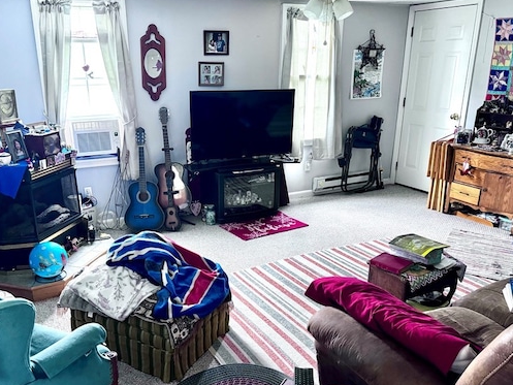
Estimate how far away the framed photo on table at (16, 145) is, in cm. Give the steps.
Endpoints: (11, 129), (19, 161)
True size ≈ 24.2 cm
Apparent size = sqrt((19 - 11)^2 + (161 - 129)^2) = 33 px
Focal length ≈ 450 px
Depth = focal length * true size / apparent size = 450 * 24.2 / 33 = 330.0 cm
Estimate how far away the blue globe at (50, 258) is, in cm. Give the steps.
Endpoints: (28, 260), (67, 260)
True size ≈ 28.5 cm
Apparent size = 67 - 28 = 39 px
Depth = focal length * true size / apparent size = 450 * 28.5 / 39 = 328.8 cm
